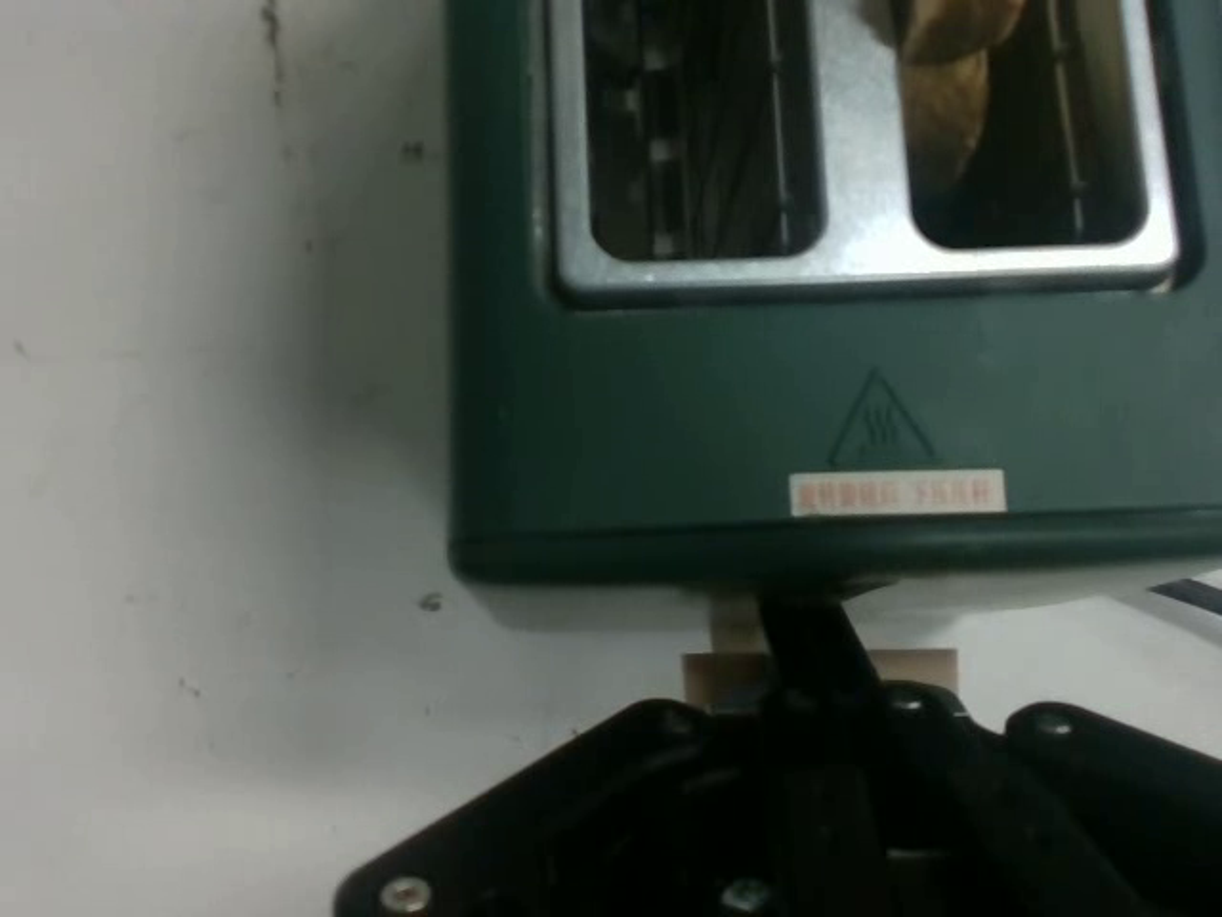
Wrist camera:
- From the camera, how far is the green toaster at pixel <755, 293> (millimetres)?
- Looks like 172 mm.
